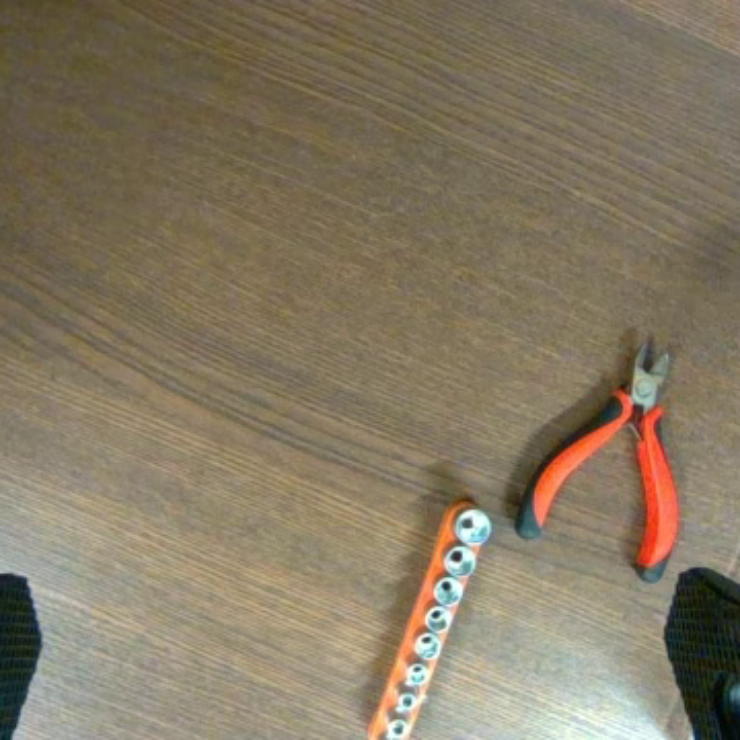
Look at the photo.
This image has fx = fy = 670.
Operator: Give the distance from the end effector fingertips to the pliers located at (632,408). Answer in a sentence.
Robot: The separation between the fingertips and the pliers located at (632,408) measures 25.8 centimeters.
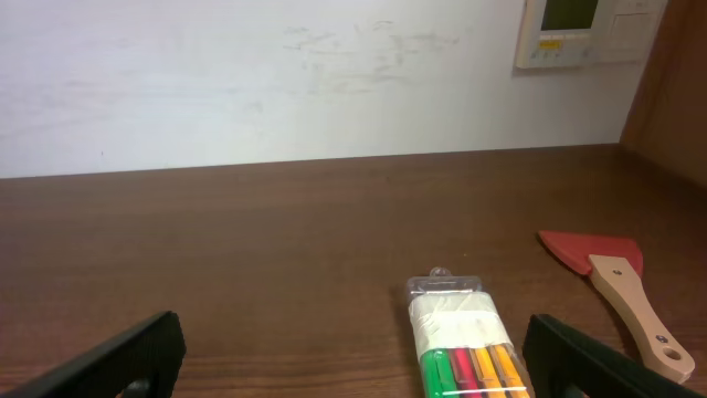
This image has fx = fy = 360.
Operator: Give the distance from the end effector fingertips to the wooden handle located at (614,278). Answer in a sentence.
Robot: The separation between the fingertips and the wooden handle located at (614,278) measures 34.0 centimeters.
